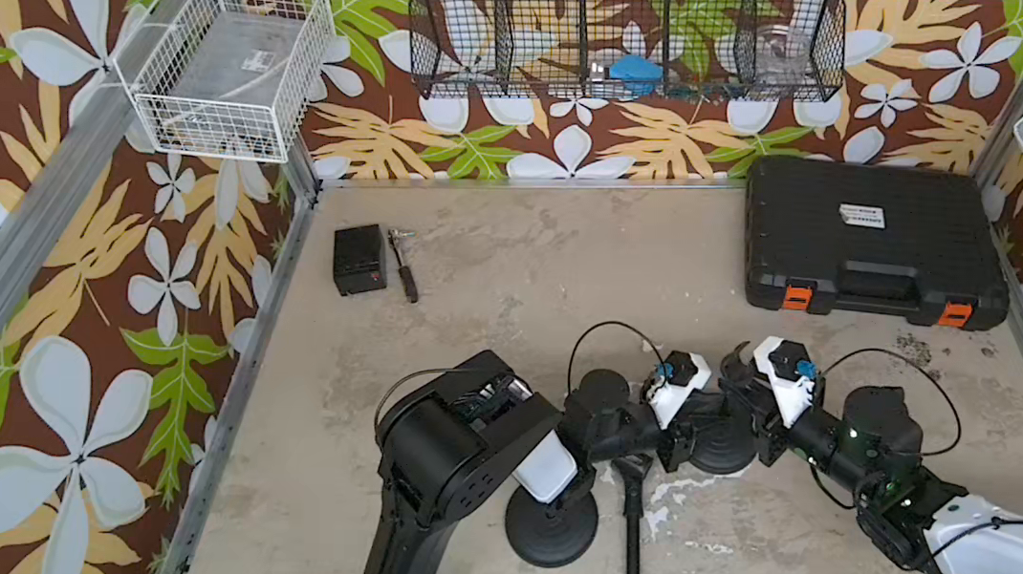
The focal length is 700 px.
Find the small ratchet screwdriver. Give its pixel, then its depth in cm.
(396, 237), 113.5 cm
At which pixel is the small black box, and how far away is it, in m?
(359, 261), 1.077 m
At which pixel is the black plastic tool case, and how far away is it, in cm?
(860, 232), 107.6 cm
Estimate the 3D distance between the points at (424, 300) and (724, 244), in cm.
48.7
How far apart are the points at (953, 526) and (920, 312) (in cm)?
45.8
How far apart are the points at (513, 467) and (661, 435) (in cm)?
29.1
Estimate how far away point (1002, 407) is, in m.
0.970
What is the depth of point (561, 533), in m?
0.845
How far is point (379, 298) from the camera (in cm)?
107.6
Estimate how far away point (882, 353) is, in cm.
72.0
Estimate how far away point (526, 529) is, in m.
0.855
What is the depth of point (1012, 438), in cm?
94.4
